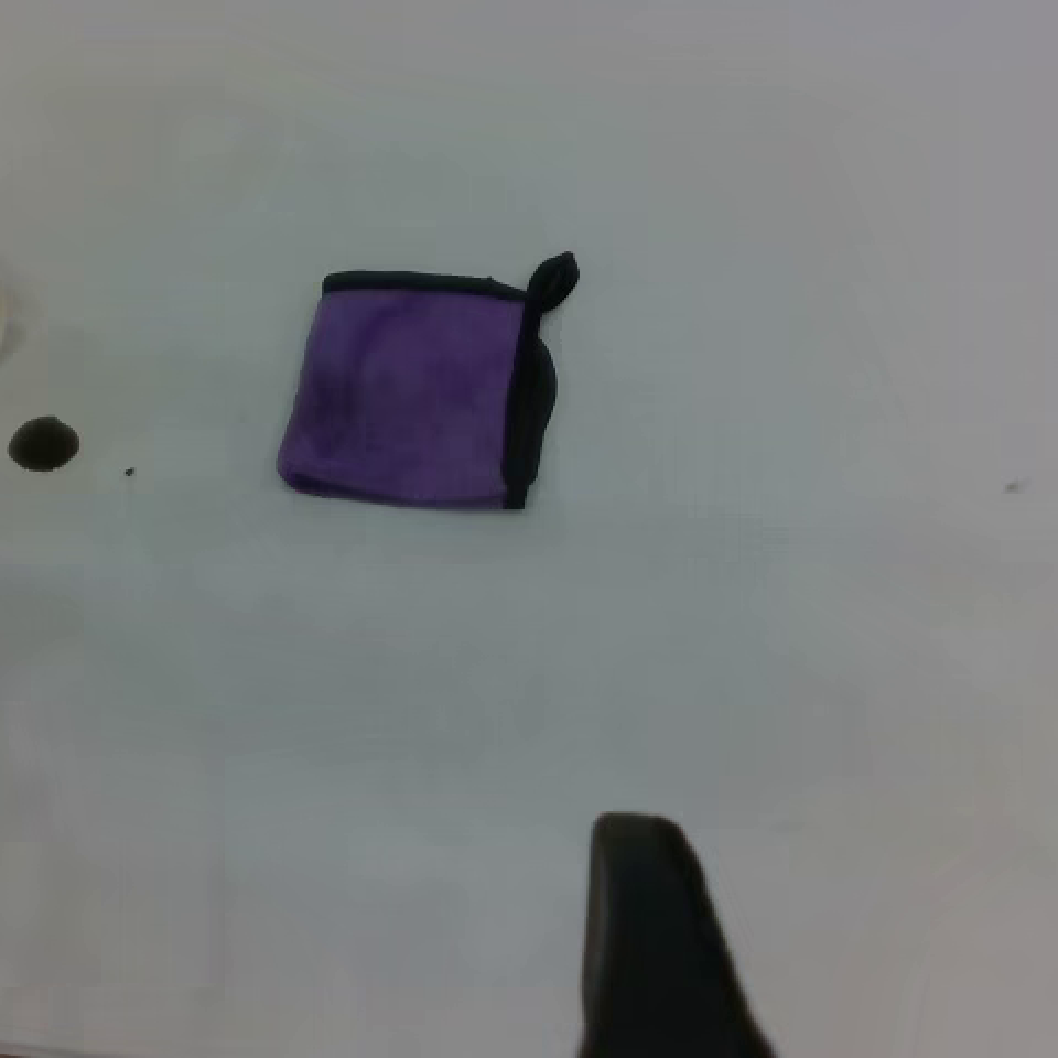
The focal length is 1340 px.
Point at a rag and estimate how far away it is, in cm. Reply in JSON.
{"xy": [419, 389], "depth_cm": 59.5}
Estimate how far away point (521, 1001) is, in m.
0.460
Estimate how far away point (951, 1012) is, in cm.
44.7
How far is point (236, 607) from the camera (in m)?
0.552
